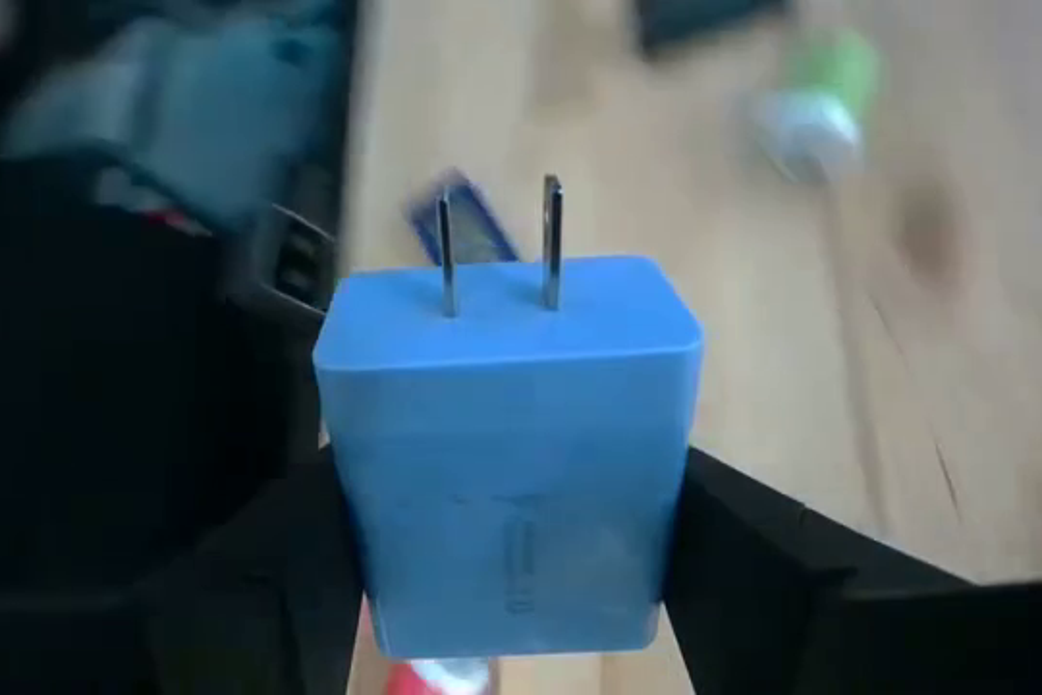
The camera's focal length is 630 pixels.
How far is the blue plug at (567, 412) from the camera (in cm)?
7.9
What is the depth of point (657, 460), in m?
0.081
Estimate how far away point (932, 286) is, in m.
0.210
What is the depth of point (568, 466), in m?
0.081
